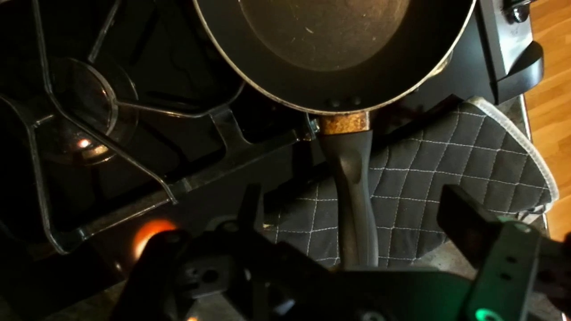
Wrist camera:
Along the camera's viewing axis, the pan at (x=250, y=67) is twenty-three centimetres out.
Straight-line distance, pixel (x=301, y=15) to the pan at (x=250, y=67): six centimetres.
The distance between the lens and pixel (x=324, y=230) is thirty-four centimetres.
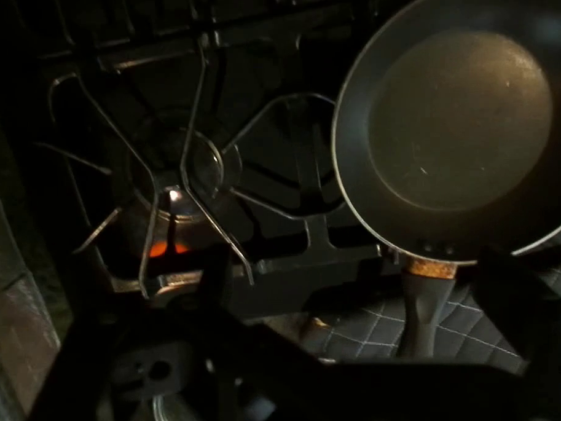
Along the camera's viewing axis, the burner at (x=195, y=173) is forty-one centimetres out.
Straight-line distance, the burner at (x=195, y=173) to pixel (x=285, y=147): nine centimetres.
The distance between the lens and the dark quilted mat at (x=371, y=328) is forty-five centimetres.
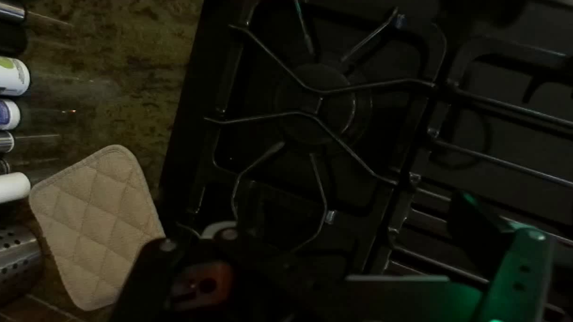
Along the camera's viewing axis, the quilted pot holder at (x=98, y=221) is forty-seven centimetres out.
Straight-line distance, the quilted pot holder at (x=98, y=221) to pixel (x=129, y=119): fourteen centimetres.
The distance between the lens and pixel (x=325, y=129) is forty centimetres.
